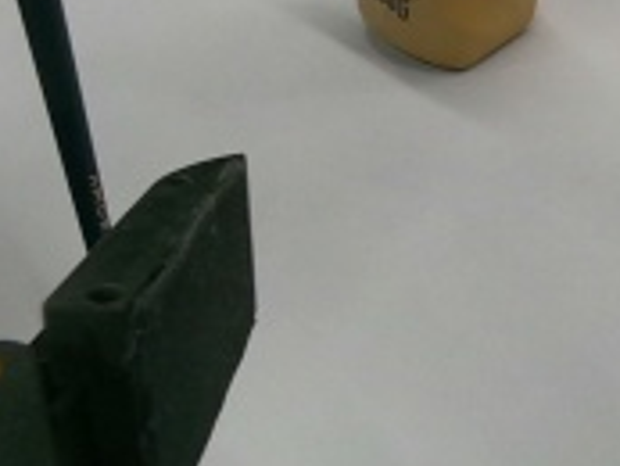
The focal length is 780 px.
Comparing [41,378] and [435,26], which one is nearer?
[41,378]

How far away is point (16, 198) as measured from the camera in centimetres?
32.5

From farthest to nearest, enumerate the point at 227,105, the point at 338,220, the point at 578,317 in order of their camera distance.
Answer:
the point at 227,105, the point at 338,220, the point at 578,317

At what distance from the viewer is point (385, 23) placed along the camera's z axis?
331 millimetres

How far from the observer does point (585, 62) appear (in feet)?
1.03

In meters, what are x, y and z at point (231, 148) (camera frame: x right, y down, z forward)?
(-0.031, -0.035, 0.322)

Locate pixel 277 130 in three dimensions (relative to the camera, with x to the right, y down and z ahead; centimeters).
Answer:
(-1.2, -4.2, 32.4)

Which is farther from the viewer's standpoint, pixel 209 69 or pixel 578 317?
pixel 209 69

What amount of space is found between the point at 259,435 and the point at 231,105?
6.24 inches

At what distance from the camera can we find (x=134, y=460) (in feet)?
0.26

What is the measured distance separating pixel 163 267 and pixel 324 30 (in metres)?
0.31

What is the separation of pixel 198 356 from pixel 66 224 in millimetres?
234

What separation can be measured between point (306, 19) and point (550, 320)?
21.0 cm

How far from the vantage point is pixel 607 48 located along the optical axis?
31.8cm

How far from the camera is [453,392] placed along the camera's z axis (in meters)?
0.23

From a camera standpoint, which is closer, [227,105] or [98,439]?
[98,439]

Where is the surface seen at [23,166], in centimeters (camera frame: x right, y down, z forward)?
(-11.5, -2.8, 33.9)

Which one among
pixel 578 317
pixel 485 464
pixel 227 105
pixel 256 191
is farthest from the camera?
pixel 227 105

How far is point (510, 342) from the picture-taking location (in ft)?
0.76

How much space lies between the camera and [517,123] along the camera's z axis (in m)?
0.30

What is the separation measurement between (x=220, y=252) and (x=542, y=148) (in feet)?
0.71

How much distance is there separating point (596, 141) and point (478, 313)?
9.1 centimetres

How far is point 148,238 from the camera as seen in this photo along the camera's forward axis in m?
0.09
